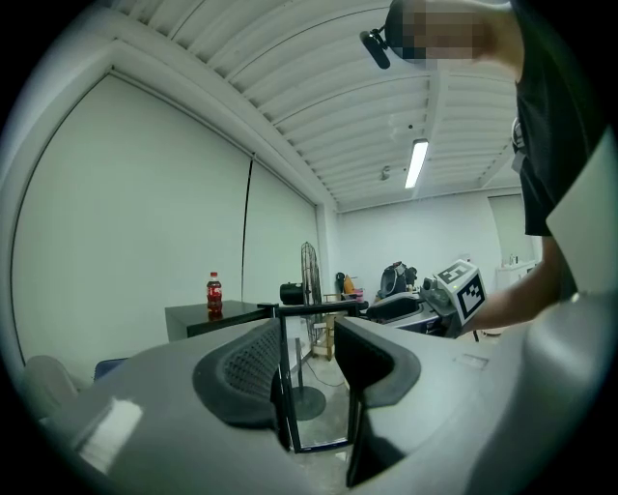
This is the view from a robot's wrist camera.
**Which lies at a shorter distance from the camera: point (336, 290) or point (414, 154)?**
point (414, 154)

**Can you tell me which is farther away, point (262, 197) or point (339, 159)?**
point (339, 159)

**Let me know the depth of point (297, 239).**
2.25 metres

